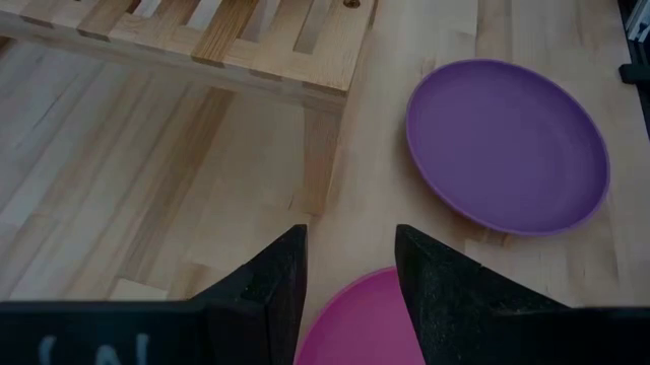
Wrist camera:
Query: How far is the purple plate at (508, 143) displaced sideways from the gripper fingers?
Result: Roughly 17.7 centimetres to the right for the purple plate at (508, 143).
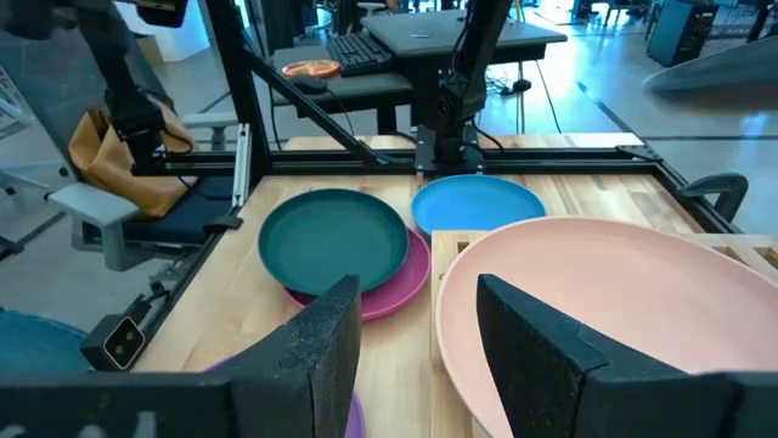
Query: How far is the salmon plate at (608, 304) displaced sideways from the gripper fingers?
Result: Roughly 13.5 centimetres to the right for the salmon plate at (608, 304).
